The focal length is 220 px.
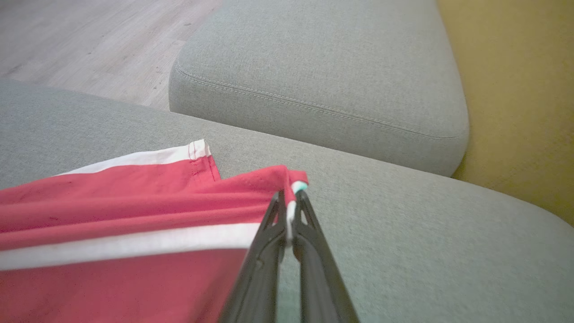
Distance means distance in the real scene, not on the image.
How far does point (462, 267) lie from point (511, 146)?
0.266 m

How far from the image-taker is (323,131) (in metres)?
0.369

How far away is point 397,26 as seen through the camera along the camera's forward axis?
0.452 m

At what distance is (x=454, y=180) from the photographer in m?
0.267

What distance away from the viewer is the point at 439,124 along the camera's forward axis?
1.148 feet

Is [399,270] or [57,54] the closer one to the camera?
[399,270]

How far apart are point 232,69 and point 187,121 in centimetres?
15.3

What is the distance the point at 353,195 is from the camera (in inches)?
8.90

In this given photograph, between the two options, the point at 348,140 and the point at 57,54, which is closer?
the point at 348,140

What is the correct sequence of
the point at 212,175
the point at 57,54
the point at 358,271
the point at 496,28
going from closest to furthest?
the point at 358,271 → the point at 212,175 → the point at 496,28 → the point at 57,54

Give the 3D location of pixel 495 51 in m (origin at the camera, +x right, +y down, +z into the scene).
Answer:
(0.383, -0.236, 0.388)

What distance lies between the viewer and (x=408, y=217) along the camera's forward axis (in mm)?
219

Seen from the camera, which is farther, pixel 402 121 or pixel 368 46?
pixel 368 46

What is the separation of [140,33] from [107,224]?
4.077ft

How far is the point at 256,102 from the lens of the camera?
36.8 centimetres

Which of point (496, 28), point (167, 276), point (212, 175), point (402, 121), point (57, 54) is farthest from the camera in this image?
point (57, 54)

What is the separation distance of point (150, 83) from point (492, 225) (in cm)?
104.5

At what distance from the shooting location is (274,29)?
40.1 centimetres

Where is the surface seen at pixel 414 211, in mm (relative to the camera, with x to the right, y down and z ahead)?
(130, 33, 225)

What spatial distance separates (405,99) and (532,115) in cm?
17.3

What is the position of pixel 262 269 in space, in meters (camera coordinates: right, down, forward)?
(-0.007, 0.027, 0.066)

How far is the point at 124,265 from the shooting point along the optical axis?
153 mm

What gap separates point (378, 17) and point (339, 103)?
26.7cm
